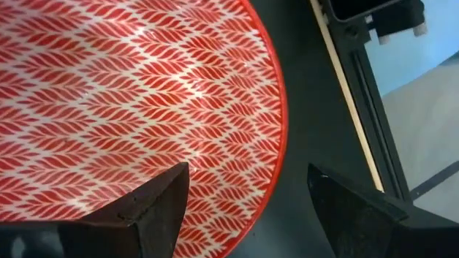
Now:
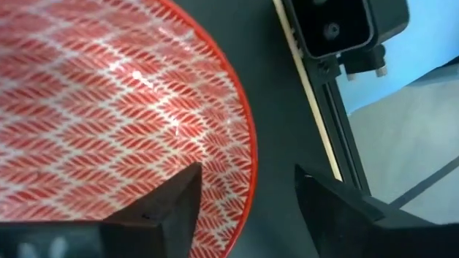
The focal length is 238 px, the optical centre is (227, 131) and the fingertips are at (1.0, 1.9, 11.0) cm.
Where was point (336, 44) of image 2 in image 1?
[365, 3]
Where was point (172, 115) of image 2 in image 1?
[195, 85]
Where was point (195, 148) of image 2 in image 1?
[219, 120]
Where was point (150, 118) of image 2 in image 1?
[174, 89]
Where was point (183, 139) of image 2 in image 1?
[206, 111]
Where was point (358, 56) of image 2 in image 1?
[393, 13]
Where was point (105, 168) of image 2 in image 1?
[129, 138]
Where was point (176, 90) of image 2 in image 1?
[200, 60]
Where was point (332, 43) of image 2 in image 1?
[360, 2]
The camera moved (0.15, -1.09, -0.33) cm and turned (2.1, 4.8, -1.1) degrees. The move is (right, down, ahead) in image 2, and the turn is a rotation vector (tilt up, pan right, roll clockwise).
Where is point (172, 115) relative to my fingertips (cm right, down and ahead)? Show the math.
Same point in image 1: (195, 85)
Lens distortion: small
With the camera's turn undone = (195, 85) rotated by (-2.1, -4.8, 1.1) degrees = (176, 93)
Disparity in y = 93 - 115 = -22 px
Pixels from centre = 93 - 131 = -38 px
Depth = (focal length · move down - pixels from centre · move ahead) / disparity = (238 · (-1.09) - (-38) · (-0.33)) / (-22) = (-259.42 - 12.54) / (-22) = -271.96 / (-22) = 12.4 cm
Right of the camera = (x - centre x) · depth / focal length = (172 - 227) · 12.4 / 238 = -2.9 cm
Down from the camera = (y - centre y) · depth / focal length = (115 - 131) · 12.4 / 238 = -0.8 cm
Offset = (right, down, depth) - fingertips = (-2.9, -0.8, 12.4) - (1.0, 1.9, 11.0) = (-3.9, -2.7, 1.4) cm
Is that point where the fingertips would close? no
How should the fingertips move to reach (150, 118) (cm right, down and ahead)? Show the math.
Same point in image 1: (174, 89)
Lens distortion: small
With the camera's turn undone = (174, 89) rotated by (-2.1, -4.8, 1.1) degrees = (154, 96)
Disparity in y = 96 - 118 = -22 px
Pixels from centre = 96 - 131 = -35 px
Depth = (focal length · move down - pixels from centre · move ahead) / disparity = (238 · (-1.09) - (-35) · (-0.33)) / (-22) = (-259.42 - 11.55) / (-22) = -270.97 / (-22) = 12.3 cm
Right of the camera = (x - centre x) · depth / focal length = (150 - 227) · 12.3 / 238 = -4.0 cm
Down from the camera = (y - centre y) · depth / focal length = (118 - 131) · 12.3 / 238 = -0.7 cm
Offset = (right, down, depth) - fingertips = (-4.0, -0.7, 12.3) - (1.0, 1.9, 11.0) = (-5.0, -2.6, 1.3) cm
Is that point where the fingertips would close? no
